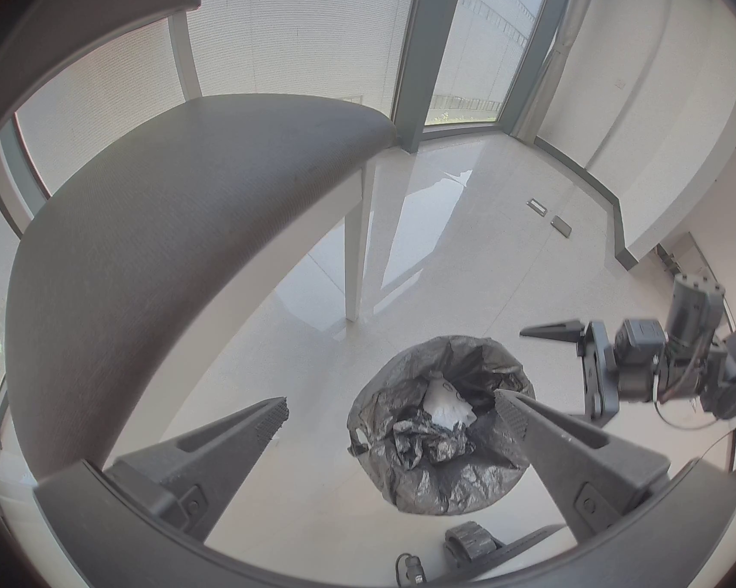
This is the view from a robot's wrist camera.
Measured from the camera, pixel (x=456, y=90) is 103.1 cm away.
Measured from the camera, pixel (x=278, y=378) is 46.1 cm away.
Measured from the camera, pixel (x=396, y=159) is 97.6 cm away.
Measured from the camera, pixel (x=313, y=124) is 13.1 cm away.
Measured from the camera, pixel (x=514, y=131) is 154.4 cm away.
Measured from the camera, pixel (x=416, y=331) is 54.7 cm away.
